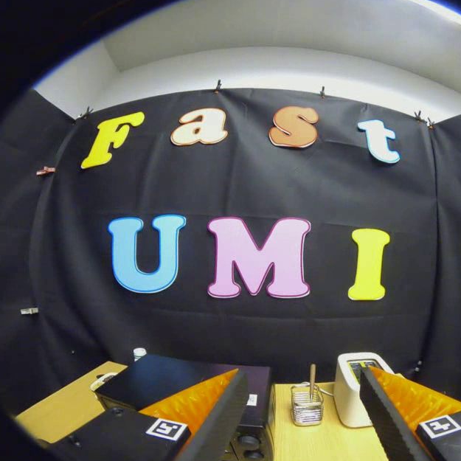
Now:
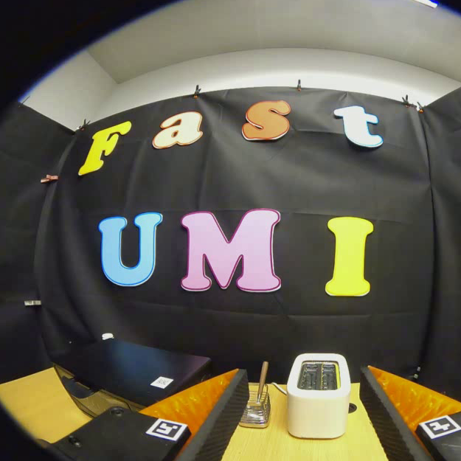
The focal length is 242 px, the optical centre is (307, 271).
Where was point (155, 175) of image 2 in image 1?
[174, 175]
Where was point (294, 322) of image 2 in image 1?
[319, 325]
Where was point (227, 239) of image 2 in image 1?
[258, 246]
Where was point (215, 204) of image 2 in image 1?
[244, 210]
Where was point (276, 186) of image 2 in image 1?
[304, 195]
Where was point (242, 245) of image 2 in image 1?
[273, 253]
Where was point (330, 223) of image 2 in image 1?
[354, 233]
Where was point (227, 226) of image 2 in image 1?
[258, 233]
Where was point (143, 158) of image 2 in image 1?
[160, 154]
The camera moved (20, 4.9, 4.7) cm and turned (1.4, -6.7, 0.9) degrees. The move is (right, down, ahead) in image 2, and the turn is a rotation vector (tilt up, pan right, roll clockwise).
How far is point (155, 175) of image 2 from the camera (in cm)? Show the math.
Match in image 1: (174, 175)
Lens distortion: too large to triangulate
Depth by eye: about 75.9 cm
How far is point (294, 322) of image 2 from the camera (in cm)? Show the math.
Match in image 1: (319, 325)
Lens distortion: too large to triangulate
Depth by eye: about 83.9 cm
